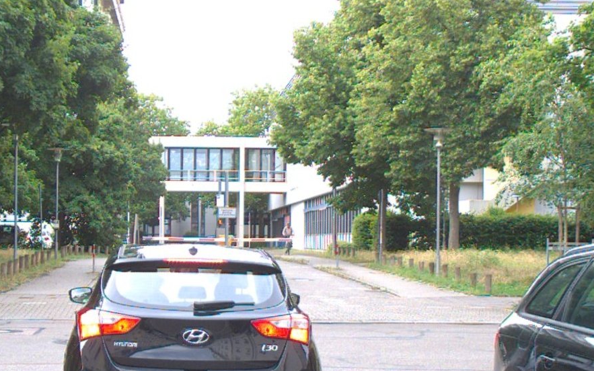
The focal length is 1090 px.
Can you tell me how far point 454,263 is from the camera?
3574 centimetres

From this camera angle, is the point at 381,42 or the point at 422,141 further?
the point at 381,42

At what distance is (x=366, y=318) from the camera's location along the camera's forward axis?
21705mm

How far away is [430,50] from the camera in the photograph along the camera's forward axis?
4134cm

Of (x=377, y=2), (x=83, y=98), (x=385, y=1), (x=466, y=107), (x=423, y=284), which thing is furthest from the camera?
(x=377, y=2)

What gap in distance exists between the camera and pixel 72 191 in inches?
2099

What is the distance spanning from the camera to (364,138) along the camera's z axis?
43645mm

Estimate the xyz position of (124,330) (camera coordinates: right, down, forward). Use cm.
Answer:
(-112, 90, 696)

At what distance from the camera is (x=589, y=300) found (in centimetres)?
612

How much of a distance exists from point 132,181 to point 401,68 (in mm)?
23628

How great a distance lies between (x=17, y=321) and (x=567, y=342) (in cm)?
1557

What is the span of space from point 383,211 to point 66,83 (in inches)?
887

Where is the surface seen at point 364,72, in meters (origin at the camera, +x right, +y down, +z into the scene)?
(2.53, -4.03, 41.69)

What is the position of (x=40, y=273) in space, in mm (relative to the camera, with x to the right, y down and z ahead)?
(-7975, 2618, 33126)

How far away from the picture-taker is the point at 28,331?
17229mm

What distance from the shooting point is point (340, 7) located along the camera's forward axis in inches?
2008

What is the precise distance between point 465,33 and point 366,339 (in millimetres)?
25736

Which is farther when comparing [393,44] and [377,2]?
[377,2]

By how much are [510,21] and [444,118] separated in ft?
13.6

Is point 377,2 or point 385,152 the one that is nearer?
point 385,152

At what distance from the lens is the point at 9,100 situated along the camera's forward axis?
3042 centimetres

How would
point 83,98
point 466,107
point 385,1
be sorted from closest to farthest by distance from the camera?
1. point 83,98
2. point 466,107
3. point 385,1

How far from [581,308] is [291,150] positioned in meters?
45.7
